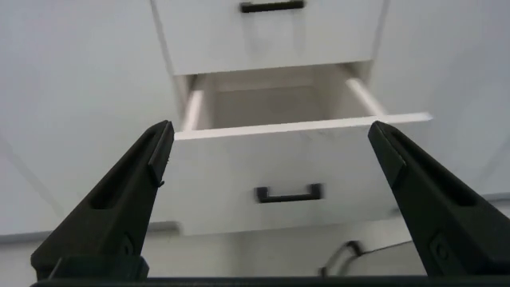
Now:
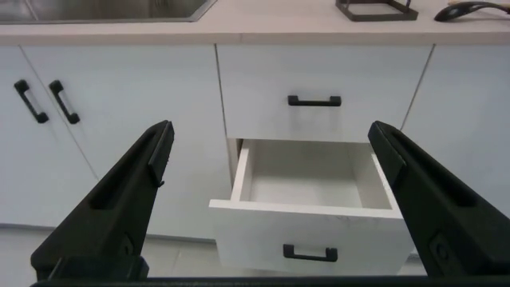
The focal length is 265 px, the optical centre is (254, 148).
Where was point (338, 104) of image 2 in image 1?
[302, 5]
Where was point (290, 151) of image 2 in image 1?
[254, 103]
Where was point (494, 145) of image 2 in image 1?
[478, 51]
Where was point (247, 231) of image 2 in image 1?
[203, 171]
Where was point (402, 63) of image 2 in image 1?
out of view
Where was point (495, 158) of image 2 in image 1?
[479, 69]
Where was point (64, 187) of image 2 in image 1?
out of view
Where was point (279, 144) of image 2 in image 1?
[242, 97]
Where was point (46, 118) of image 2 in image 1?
out of view
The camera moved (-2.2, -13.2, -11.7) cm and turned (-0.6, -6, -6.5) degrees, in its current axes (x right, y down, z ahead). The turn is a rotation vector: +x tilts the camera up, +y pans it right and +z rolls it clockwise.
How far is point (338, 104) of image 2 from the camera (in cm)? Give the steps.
Match in image 1: (302, 5)
Lens distortion: small
Corrected for the turn = (302, 5) rotated by (0.6, 6, 6.5) degrees = (348, 5)
Parallax in y = 5 - 104 = -99 px
Pixels from centre = 5 - 148 = -143 px
Depth = (focal length * move down - pixels from centre * move ahead) / parallax = (265 * (-13.2) - (-143) * (-11.7)) / (-99) = (-3498 - 1673.1) / (-99) = -5171.1 / (-99) = 52.2 cm
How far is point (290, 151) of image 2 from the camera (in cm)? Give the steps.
Match in image 1: (254, 103)
Lens distortion: small
Corrected for the turn = (254, 103) rotated by (0.6, 6, 6.5) degrees = (287, 102)
Parallax in y = 102 - 151 = -49 px
Pixels from centre = 102 - 148 = -46 px
Depth = (focal length * move down - pixels from centre * move ahead) / parallax = (265 * (-13.2) - (-46) * (-11.7)) / (-49) = (-3498 - 538.2) / (-49) = -4036.2 / (-49) = 82.4 cm
